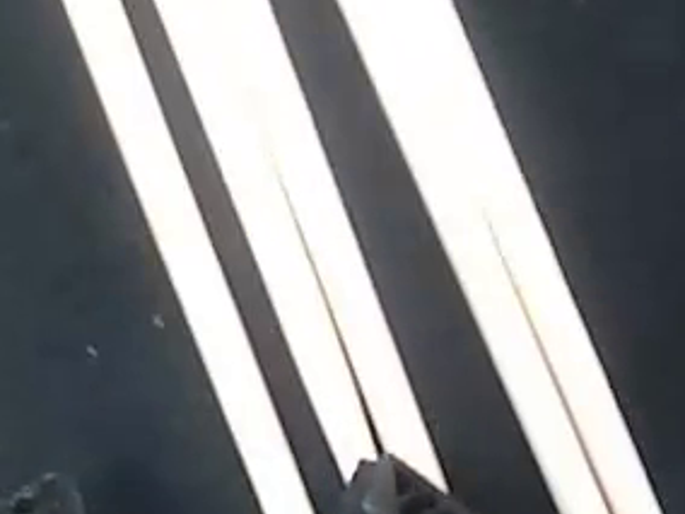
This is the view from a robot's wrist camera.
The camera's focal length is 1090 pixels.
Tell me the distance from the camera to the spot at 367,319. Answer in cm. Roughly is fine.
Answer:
Approximately 14 cm.
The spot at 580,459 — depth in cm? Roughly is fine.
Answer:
Approximately 15 cm.
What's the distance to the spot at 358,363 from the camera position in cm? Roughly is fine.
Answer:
Approximately 14 cm.
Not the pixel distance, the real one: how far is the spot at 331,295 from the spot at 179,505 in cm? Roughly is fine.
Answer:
Approximately 3 cm.
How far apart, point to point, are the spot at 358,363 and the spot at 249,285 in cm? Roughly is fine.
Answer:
Approximately 2 cm.
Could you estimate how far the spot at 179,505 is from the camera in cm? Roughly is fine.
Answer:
Approximately 14 cm.
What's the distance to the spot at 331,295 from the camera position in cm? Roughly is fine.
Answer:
Approximately 14 cm.
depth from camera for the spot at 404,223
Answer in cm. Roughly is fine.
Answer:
Approximately 13 cm.
